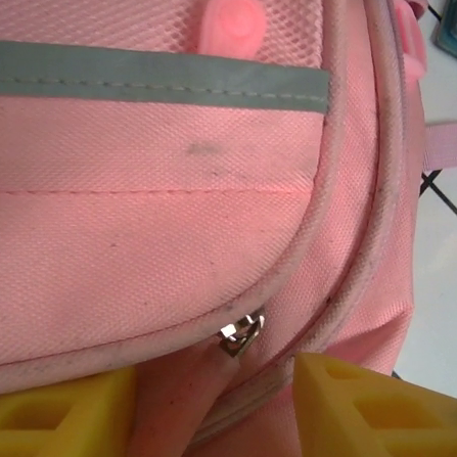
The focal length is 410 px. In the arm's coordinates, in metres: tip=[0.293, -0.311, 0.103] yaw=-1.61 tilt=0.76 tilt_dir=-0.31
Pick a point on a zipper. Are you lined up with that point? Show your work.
Zipper: at (161, 439)
Where the gripper would land if it went straight down: (215, 371)
Error right in the image: about -0.014 m
Error up in the image: about -0.013 m
Image right, in the arm's axes = (cos(yaw), sin(yaw)) = (cos(-1.61), sin(-1.61)) = (-0.039, -0.999)
Image up, in the arm's axes = (-sin(yaw), cos(yaw)) = (0.999, -0.039)
Move = error right * image right + error up * image up = -0.014 * (-0.039, -0.999) + (-0.013) * (0.999, -0.039) = (-0.012, 0.014) m
Target = tip + move = (0.293, -0.311) + (-0.012, 0.014) = (0.281, -0.297) m
Length of the move = sqrt((-0.012)^2 + 0.014^2) = 0.018 m
Lined up (within 0.02 m)? 0.018 < 0.02, so yes
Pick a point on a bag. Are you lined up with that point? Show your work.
Bag: at (107, 190)
Where the gripper would land if it went straight down: (215, 371)
Error right in the image: about -0.026 m
Error up in the image: about 0.034 m
Image right, in the arm's axes = (cos(yaw), sin(yaw)) = (cos(-1.61), sin(-1.61)) = (-0.039, -0.999)
Image up, in the arm's axes = (-sin(yaw), cos(yaw)) = (0.999, -0.039)
Move = error right * image right + error up * image up = -0.026 * (-0.039, -0.999) + 0.034 * (0.999, -0.039) = (0.035, 0.025) m
Target = tip + move = (0.293, -0.311) + (0.035, 0.025) = (0.328, -0.286) m
Length of the move = sqrt(0.035^2 + 0.025^2) = 0.043 m
Lined up (within 0.02 m)? 0.043 >= 0.02, so no
